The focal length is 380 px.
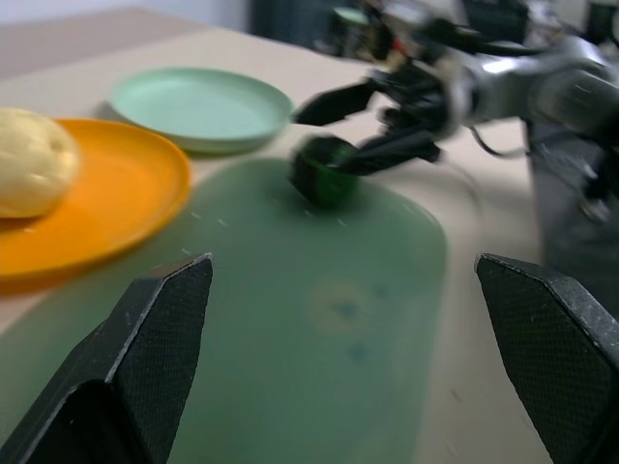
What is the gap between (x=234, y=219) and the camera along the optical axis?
28.5 centimetres

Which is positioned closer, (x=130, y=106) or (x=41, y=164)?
(x=41, y=164)

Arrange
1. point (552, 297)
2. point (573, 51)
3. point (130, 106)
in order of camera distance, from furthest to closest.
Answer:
point (130, 106)
point (573, 51)
point (552, 297)

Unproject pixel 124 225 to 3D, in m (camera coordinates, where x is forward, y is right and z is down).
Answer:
(0.260, -0.126, -0.005)

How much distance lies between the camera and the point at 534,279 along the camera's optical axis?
0.076 m

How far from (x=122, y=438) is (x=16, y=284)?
0.205m

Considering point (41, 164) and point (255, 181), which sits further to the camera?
point (255, 181)

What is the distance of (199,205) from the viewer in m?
0.294

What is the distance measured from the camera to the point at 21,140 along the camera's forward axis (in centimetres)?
22.0

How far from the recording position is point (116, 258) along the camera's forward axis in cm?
23.8

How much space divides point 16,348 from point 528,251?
349mm

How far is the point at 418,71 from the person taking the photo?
0.972 ft

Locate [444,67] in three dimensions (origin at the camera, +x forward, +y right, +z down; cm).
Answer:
(28.9, 10.3, -12.6)

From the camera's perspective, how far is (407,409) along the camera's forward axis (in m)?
0.190

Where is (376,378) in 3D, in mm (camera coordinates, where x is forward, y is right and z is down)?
(201, 36, 77)

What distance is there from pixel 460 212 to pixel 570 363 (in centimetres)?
29.5

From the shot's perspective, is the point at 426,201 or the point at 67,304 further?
the point at 426,201

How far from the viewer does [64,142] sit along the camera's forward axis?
249 millimetres

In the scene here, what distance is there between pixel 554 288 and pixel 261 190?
268 millimetres

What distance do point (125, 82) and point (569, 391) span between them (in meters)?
0.469

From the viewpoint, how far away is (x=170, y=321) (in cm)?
7.4

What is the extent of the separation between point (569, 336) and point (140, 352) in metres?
0.073

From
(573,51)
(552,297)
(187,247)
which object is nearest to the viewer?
(552,297)
